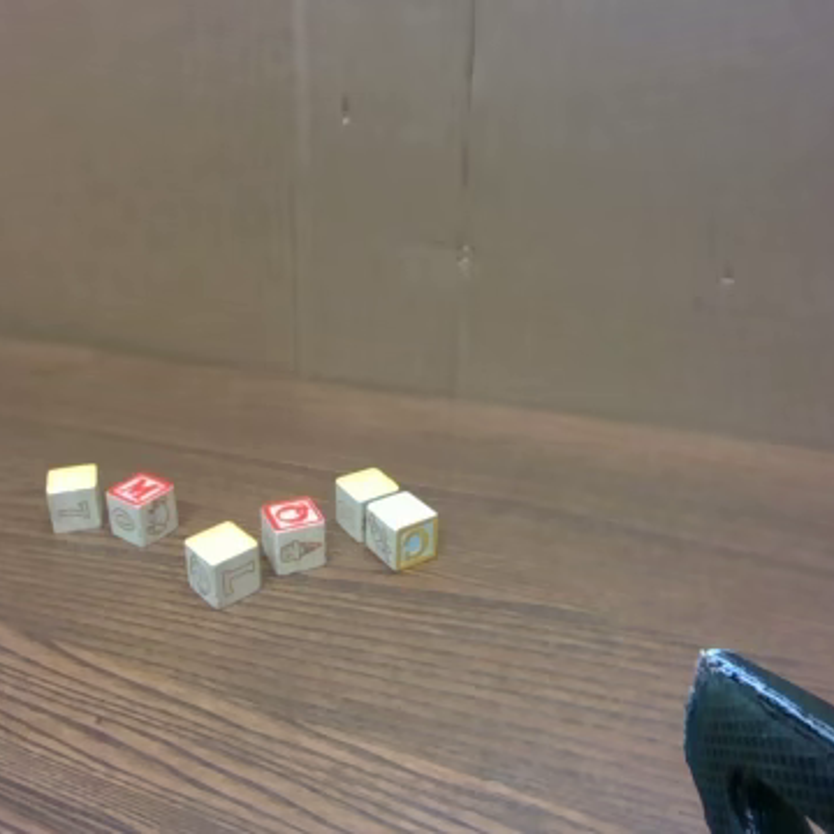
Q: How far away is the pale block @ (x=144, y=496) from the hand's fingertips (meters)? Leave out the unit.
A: 0.372
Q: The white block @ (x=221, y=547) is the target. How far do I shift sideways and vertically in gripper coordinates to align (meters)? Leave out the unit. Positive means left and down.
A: [0.055, 0.161]
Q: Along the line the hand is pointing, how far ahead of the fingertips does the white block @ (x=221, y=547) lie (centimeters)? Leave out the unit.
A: 26.4
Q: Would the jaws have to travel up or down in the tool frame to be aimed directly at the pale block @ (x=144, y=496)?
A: down
